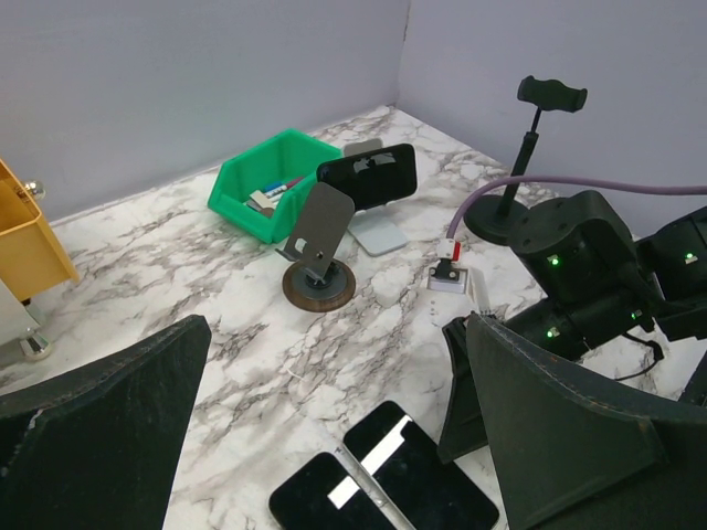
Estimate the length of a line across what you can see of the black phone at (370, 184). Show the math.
Physical size ≈ 7.4 cm
Endpoints: (362, 152), (376, 205)
Size in pixels = √((376 − 362)² + (205 − 152)²) = 55 px
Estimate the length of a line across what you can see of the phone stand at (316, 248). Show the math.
Physical size ≈ 15.2 cm
Endpoints: (315, 185), (317, 311)
Size in pixels = √((317 − 315)² + (311 − 185)²) = 126 px
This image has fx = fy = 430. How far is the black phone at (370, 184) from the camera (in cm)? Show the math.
Distance = focal length × physical size ÷ size in pixels = 430 × 7.4 ÷ 55 = 57.9 cm
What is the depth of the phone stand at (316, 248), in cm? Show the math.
Distance = focal length × physical size ÷ size in pixels = 430 × 15.2 ÷ 126 = 51.9 cm
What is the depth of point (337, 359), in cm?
48.5
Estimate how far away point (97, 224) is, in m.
0.61
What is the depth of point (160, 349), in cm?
11.3
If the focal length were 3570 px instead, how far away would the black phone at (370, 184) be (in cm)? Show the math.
Distance = focal length × physical size ÷ size in pixels = 3570 × 7.4 ÷ 55 = 480.3 cm
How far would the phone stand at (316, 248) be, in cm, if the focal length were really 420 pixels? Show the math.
Distance = focal length × physical size ÷ size in pixels = 420 × 15.2 ÷ 126 = 50.7 cm
